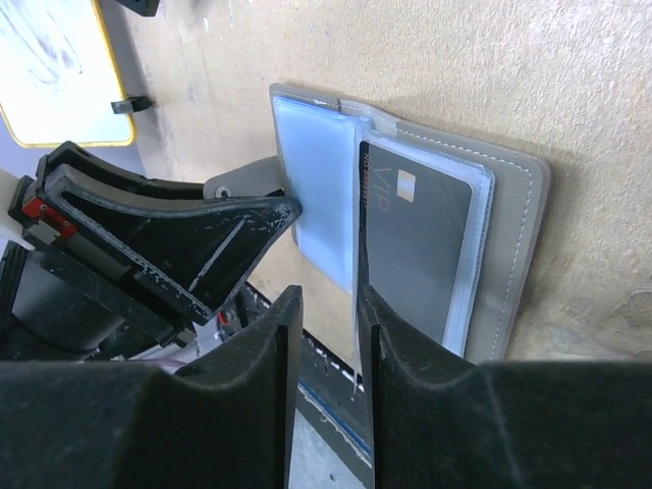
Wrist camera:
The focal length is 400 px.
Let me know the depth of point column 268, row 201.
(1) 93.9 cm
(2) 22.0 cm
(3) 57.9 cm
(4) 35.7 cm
(2)

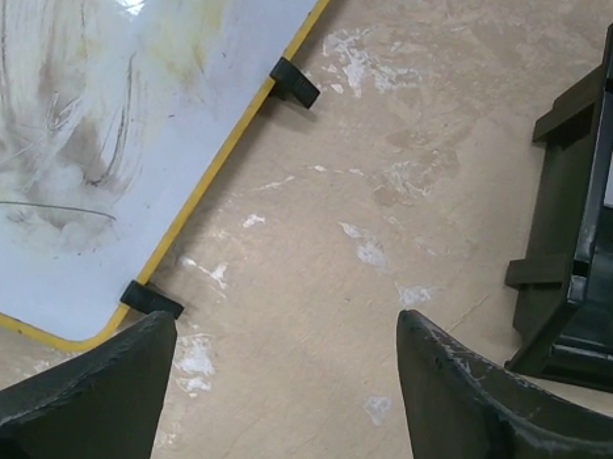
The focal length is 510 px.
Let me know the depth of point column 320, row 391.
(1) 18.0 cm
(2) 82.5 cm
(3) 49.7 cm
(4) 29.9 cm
(4)

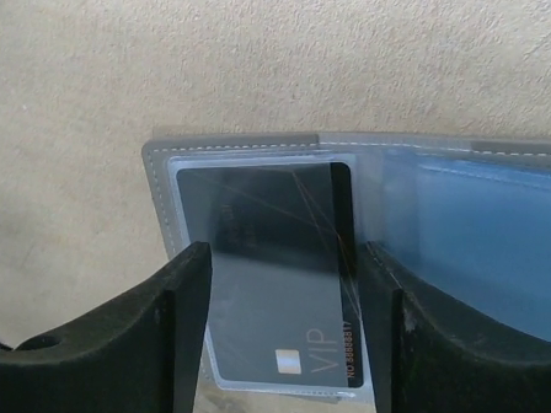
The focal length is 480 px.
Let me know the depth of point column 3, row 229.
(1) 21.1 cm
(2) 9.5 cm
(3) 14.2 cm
(1)

